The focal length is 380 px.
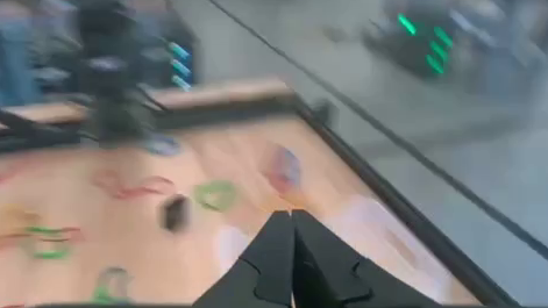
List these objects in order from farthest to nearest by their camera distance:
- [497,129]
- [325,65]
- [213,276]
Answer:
[325,65] > [497,129] > [213,276]

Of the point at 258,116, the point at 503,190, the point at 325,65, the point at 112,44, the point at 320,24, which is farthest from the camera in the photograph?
the point at 320,24

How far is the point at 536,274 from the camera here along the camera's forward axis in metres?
1.604

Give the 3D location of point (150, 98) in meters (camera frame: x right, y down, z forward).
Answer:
(-0.245, -0.110, 0.735)

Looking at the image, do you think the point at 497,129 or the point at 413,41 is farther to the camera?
the point at 413,41

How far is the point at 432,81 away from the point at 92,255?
2.740 metres

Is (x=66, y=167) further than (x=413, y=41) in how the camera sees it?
No

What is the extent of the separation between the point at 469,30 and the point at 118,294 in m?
2.688

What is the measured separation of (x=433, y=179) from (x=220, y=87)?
167.8cm

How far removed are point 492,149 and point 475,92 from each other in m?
0.451

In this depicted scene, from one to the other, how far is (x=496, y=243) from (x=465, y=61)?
1.318 meters

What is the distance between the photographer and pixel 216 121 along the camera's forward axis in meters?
0.746

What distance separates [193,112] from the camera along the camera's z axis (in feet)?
2.390

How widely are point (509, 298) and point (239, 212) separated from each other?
33.0 cm

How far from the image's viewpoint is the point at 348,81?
9.400 ft

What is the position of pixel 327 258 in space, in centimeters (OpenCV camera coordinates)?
(1.1, 2.1, 7.6)

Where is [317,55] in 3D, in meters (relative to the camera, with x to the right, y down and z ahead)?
(0.337, -0.791, 3.106)

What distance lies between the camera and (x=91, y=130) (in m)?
0.655

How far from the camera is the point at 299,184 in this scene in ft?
1.944

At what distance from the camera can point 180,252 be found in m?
0.456

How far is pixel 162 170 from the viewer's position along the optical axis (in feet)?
1.963

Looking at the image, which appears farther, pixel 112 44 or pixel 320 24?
pixel 320 24

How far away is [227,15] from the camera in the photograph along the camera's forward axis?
11.549ft
